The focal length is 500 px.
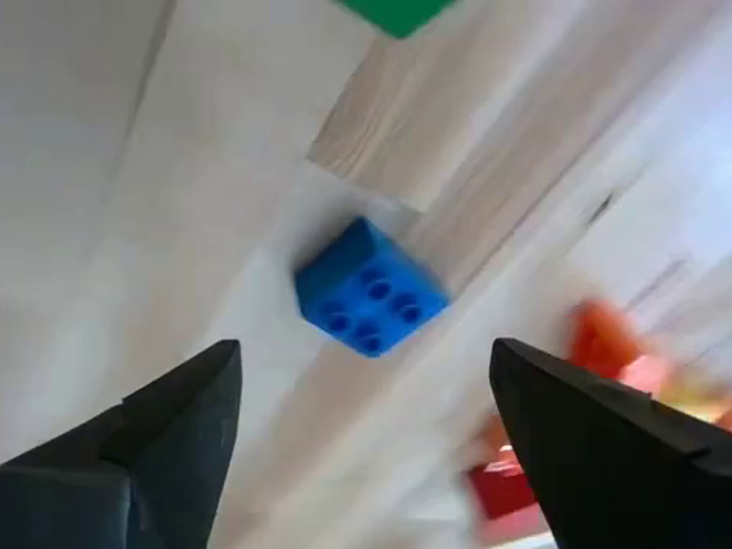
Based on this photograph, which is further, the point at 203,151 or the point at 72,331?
the point at 72,331

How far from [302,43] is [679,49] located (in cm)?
10.5

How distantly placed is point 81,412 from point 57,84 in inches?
4.98

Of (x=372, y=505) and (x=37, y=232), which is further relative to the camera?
(x=372, y=505)

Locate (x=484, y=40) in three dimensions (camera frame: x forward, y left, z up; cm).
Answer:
(12.7, -2.9, 5.9)

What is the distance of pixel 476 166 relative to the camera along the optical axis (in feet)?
0.498

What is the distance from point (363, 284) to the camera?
0.142m

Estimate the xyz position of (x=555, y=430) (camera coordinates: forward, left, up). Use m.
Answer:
(0.085, -0.031, -0.026)

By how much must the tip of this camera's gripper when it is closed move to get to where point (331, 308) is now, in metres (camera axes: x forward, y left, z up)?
(0.036, 0.013, 0.009)

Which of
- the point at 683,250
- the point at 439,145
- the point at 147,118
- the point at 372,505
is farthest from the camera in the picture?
the point at 372,505

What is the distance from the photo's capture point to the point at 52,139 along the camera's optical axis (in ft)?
0.378

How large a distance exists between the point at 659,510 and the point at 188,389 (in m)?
0.068

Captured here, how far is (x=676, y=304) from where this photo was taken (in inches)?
8.85

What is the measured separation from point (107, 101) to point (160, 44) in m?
0.019

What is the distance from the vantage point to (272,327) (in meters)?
0.175

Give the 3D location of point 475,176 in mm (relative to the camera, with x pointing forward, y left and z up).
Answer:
(154, -33, 30)

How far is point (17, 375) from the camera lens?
0.529ft

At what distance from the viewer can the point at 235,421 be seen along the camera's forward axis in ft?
0.323

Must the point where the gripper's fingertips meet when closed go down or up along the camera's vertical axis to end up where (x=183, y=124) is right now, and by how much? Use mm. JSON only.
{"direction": "up", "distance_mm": 57}

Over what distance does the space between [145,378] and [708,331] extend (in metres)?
0.254

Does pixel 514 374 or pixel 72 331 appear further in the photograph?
pixel 72 331

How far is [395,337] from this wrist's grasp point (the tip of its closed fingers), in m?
0.050

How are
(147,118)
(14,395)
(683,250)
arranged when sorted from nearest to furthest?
(147,118) < (14,395) < (683,250)

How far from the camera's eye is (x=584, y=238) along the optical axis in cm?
18.4

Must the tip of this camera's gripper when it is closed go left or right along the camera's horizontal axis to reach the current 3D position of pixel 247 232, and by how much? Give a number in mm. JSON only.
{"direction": "left", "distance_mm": 38}

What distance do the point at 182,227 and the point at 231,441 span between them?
70 mm

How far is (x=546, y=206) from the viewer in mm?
169
